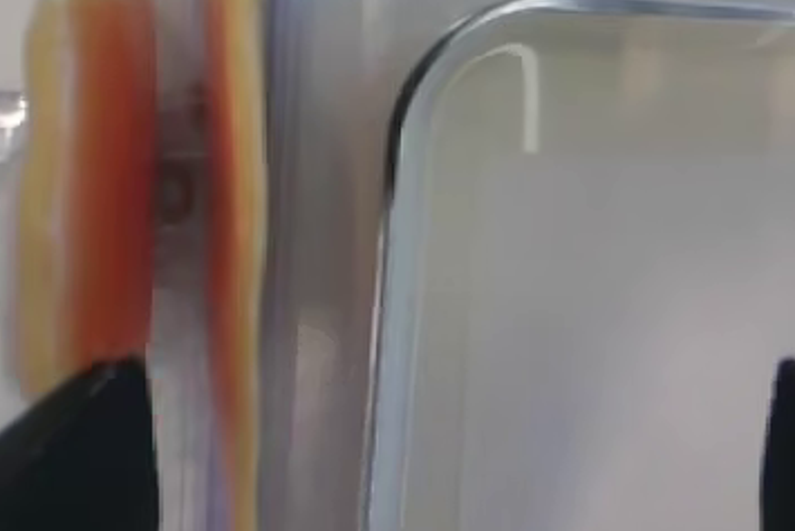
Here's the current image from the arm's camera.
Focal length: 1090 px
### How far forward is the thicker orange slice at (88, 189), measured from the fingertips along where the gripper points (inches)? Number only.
0.8

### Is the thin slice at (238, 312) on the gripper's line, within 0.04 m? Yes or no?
yes

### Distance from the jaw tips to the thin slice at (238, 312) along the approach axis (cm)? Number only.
2.0

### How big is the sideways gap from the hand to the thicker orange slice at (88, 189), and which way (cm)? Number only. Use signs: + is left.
4.5

